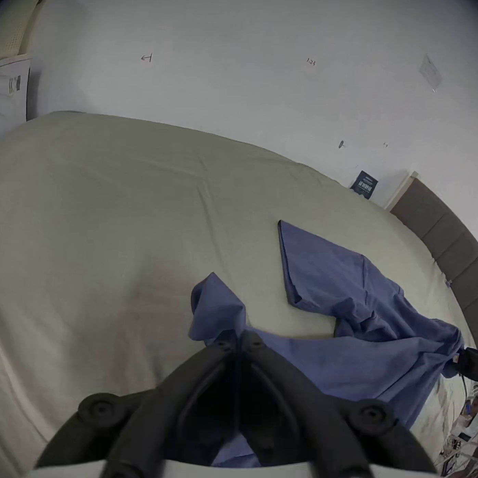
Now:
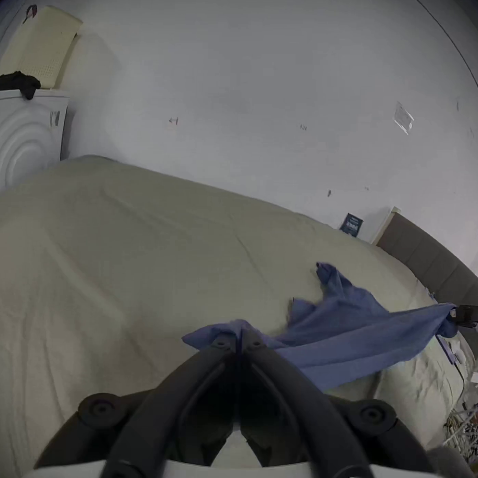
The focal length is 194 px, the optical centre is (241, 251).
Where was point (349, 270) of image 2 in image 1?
[363, 243]
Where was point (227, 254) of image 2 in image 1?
[171, 218]
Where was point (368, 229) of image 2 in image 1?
[383, 192]
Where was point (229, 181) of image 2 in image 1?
[217, 124]
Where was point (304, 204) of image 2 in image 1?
[309, 154]
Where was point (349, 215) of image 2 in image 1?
[362, 173]
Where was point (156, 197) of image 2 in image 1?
[104, 146]
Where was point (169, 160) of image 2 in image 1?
[143, 104]
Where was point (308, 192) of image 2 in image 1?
[315, 140]
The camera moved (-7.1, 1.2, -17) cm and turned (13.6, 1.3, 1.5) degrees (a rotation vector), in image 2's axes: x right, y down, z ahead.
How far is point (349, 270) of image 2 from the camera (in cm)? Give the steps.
Same point in image 1: (363, 243)
Lens distortion: too large to triangulate
Depth: about 62.1 cm
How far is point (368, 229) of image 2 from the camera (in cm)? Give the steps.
Same point in image 1: (383, 192)
Lens distortion: too large to triangulate
Depth: about 127.7 cm
